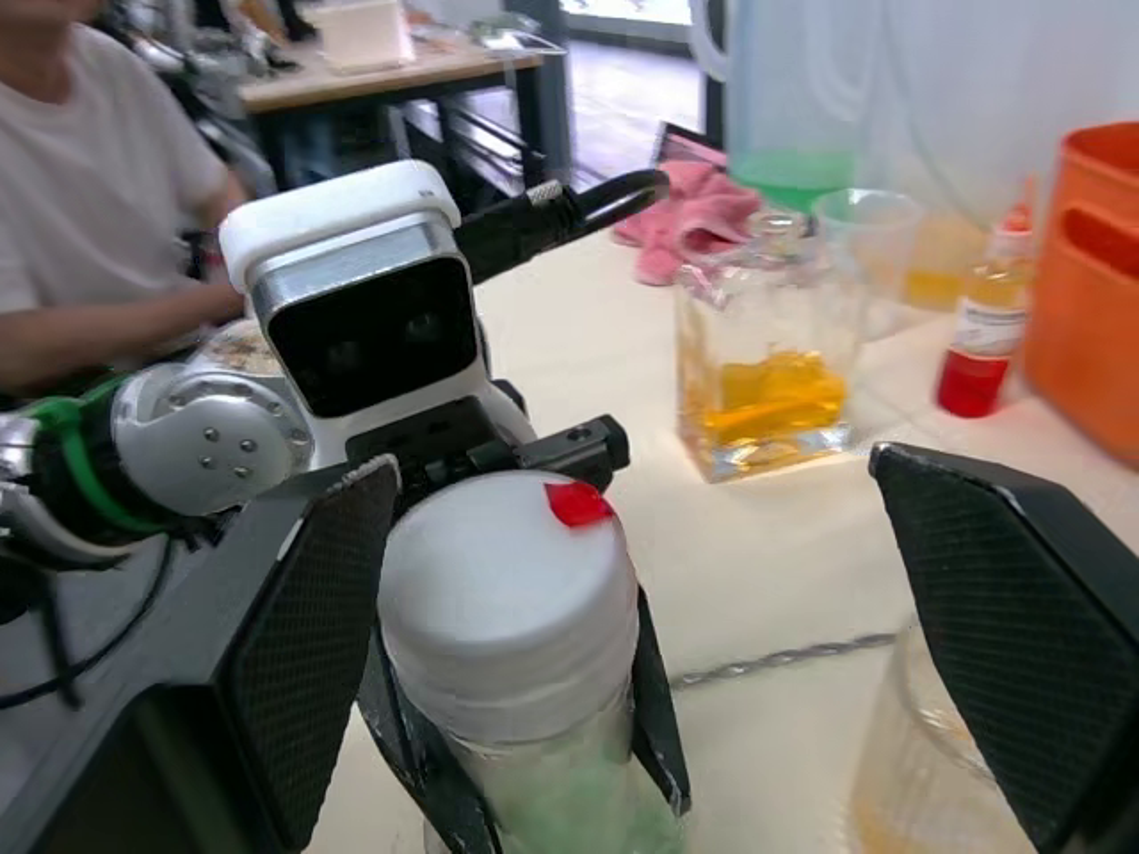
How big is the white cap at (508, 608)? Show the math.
Physical span ~ 4.7 cm
Opposite edges: (472, 479), (545, 736)
Span in the image = sqrt((545 - 472)**2 + (736 - 479)**2) = 267 px
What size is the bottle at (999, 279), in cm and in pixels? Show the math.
Physical span ~ 13.1 cm
Opposite edges: (966, 417), (1019, 202)
Span in the image = sqrt((1019 - 966)**2 + (417 - 202)**2) = 221 px
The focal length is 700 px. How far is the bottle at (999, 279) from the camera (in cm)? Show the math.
Distance from the camera = focal length * physical span / span in the image = 700 * 13.1 / 221 = 41.5 cm
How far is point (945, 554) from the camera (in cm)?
8.4
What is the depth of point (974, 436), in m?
0.422
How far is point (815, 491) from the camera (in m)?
0.392
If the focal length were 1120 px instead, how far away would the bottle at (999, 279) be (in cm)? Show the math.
Distance from the camera = focal length * physical span / span in the image = 1120 * 13.1 / 221 = 66.4 cm
